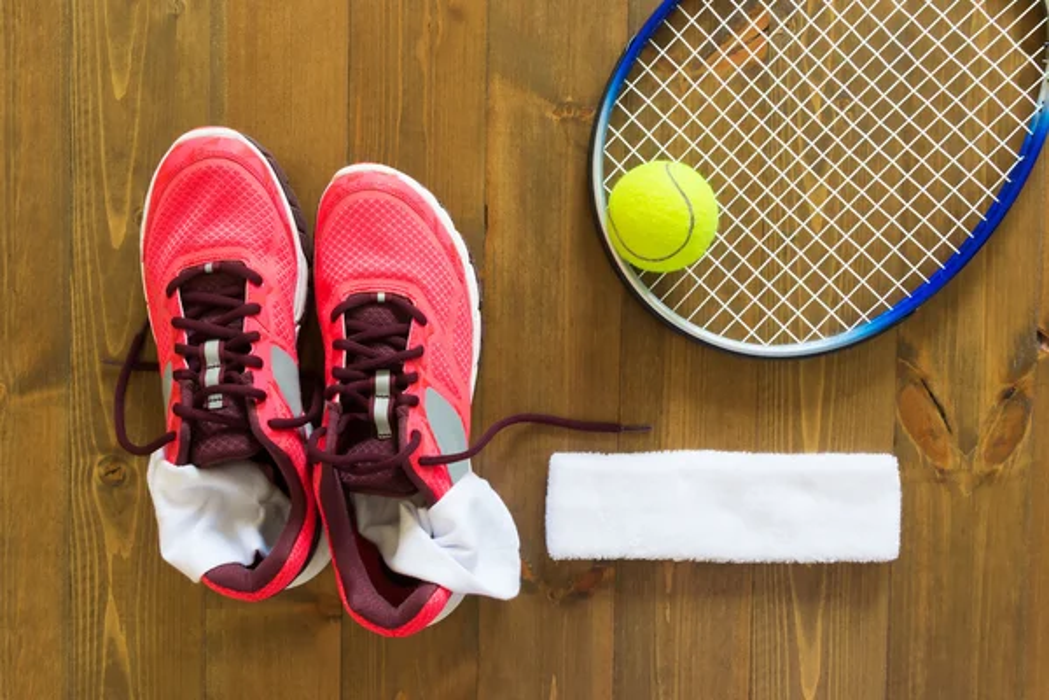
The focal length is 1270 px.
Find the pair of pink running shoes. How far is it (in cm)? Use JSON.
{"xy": [364, 408], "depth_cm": 73.9}
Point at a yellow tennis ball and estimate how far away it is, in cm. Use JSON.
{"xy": [661, 216], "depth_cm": 68.9}
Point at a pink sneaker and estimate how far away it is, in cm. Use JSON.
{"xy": [228, 366], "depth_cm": 74.0}
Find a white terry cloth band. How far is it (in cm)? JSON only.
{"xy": [724, 508], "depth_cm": 78.4}
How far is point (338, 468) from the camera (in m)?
0.712
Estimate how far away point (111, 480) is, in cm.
79.2
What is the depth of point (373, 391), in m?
0.738
